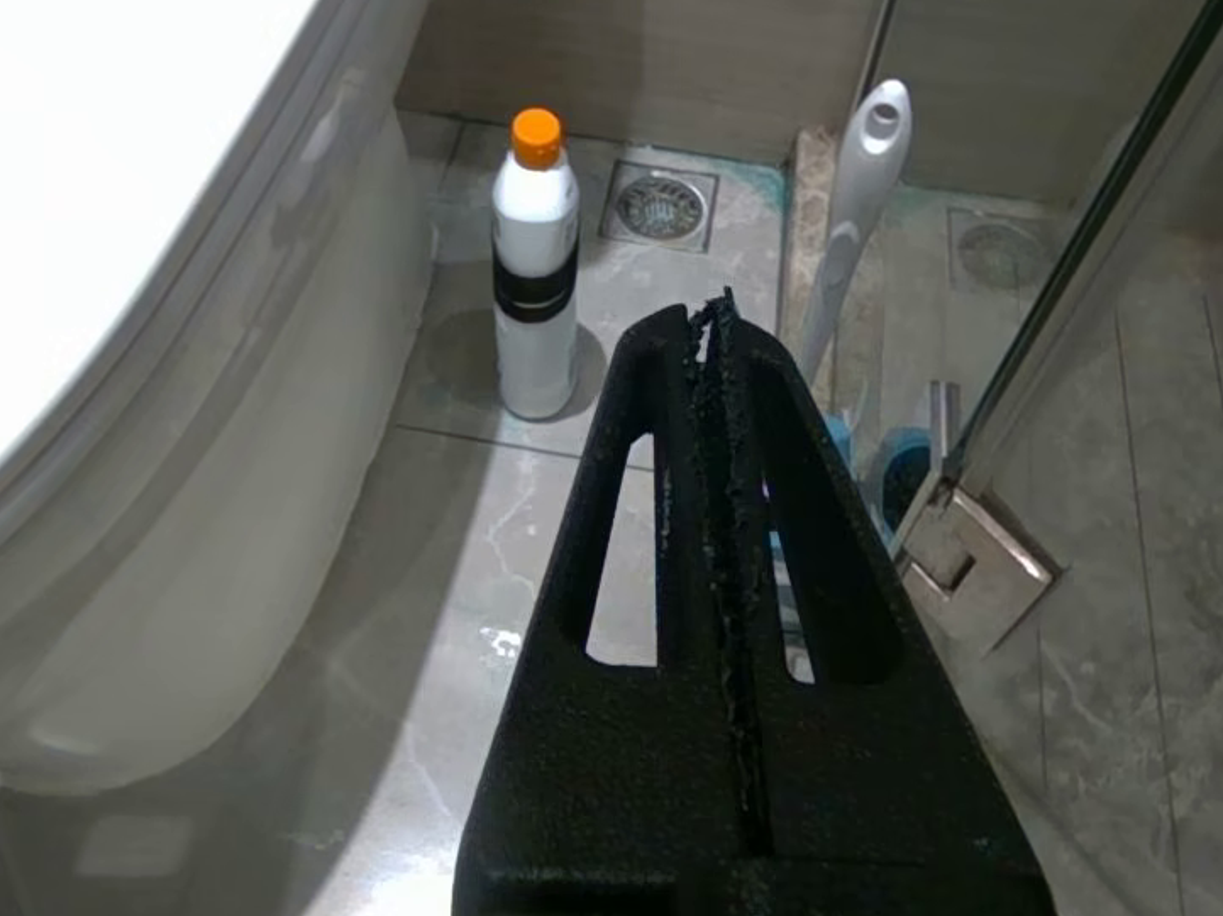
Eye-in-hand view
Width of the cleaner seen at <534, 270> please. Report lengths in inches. about 2.3 in
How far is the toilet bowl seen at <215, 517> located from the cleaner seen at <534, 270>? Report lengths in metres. about 0.259 m
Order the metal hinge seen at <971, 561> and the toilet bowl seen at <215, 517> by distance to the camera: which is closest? the metal hinge
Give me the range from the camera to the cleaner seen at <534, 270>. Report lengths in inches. about 29.3 in
